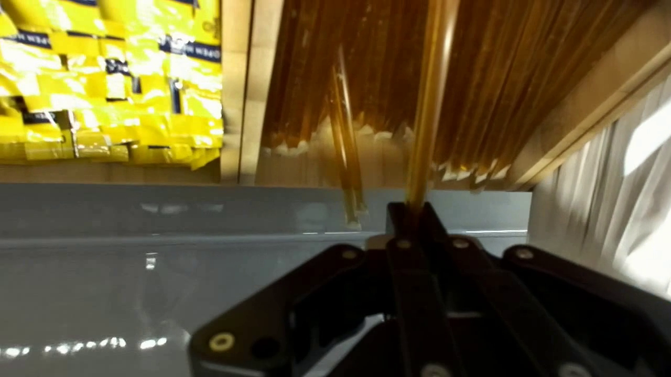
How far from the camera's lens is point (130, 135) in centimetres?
16.4

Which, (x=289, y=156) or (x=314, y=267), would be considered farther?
(x=289, y=156)

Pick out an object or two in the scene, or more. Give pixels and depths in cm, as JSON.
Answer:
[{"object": "yellow packets", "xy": [110, 84], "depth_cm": 14.7}, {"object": "wrapped stirrer", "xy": [434, 99], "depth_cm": 12.5}]

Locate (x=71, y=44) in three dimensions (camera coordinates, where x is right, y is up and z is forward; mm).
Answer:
(-90, 49, 130)

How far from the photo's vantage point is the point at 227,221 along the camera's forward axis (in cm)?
27.2

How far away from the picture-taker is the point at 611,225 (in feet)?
0.62

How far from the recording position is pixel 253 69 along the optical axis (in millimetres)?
127

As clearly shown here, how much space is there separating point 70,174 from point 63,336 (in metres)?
0.15

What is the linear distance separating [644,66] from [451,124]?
0.256 feet

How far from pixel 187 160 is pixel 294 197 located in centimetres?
12.6

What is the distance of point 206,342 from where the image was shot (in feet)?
0.27

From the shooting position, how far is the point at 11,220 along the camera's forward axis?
23.3cm

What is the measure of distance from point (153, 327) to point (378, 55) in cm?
24.3

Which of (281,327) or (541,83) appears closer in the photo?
(281,327)

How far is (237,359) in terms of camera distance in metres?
0.08

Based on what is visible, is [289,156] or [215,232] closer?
[289,156]

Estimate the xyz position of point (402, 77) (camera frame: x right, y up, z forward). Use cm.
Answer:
(3.0, 5.1, 17.4)

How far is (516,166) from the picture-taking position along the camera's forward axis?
0.22 metres
